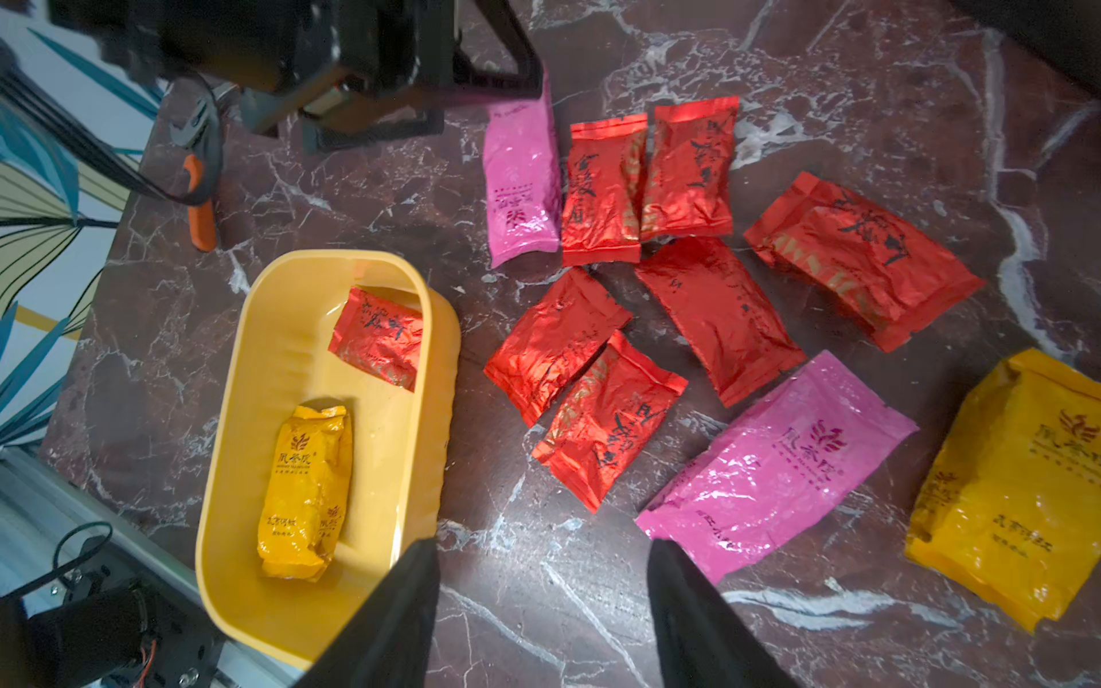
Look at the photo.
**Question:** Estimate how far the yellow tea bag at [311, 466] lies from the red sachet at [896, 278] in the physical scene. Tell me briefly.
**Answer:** Roughly 0.390 metres.

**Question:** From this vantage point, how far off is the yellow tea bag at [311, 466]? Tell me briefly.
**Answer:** Close to 0.290 metres.

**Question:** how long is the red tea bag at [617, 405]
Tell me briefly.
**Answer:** 0.093 metres or so.

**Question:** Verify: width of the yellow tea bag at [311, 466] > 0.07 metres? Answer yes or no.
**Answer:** No

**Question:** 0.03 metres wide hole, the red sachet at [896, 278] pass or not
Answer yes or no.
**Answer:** No

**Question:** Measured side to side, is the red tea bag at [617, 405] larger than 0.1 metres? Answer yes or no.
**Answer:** No

